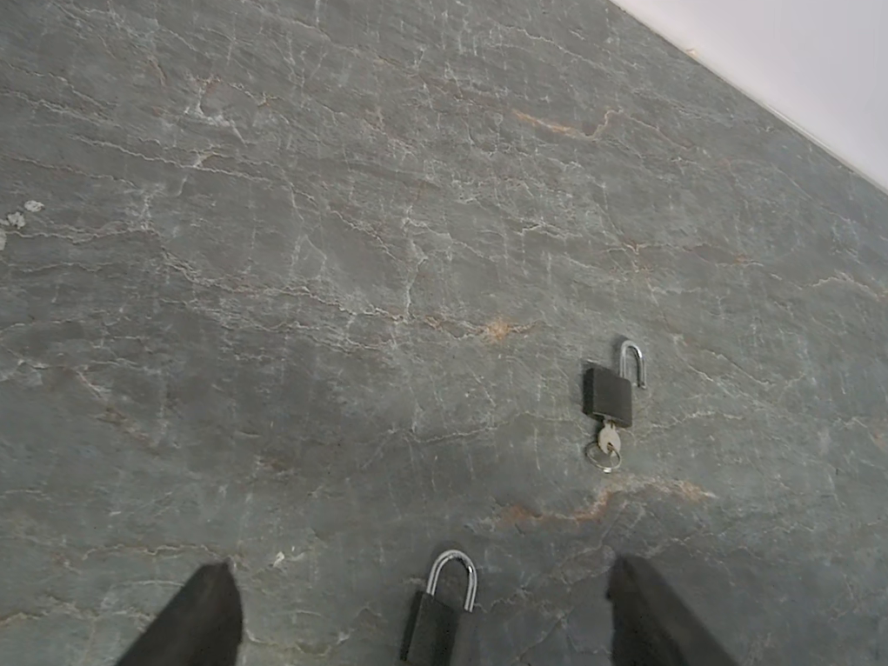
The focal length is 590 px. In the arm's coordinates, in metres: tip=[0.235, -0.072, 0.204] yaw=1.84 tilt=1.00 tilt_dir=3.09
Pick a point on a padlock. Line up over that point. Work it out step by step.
Padlock: pixel (439, 625)
Going straight down, the gripper lands at: (201, 585)
Offset right in the image ~ 0.109 m
Offset up in the image ~ -0.016 m
Image right, in the arm's axes = (cos(yaw), sin(yaw)) = (cos(1.84), sin(1.84)) = (-0.266, 0.964)
Image up, in the arm's axes = (-sin(yaw), cos(yaw)) = (-0.964, -0.266)
Move = offset right * image right + offset up * image up = 0.109 * (-0.266, 0.964) + (-0.016) * (-0.964, -0.266) = (-0.014, 0.109) m
Goal = tip + move = (0.235, -0.072) + (-0.014, 0.109) = (0.221, 0.037) m
Length of the move = sqrt((-0.014)**2 + 0.109**2) = 0.110 m
Lined up already (within 0.02 m)? 0.110 >= 0.02, so no
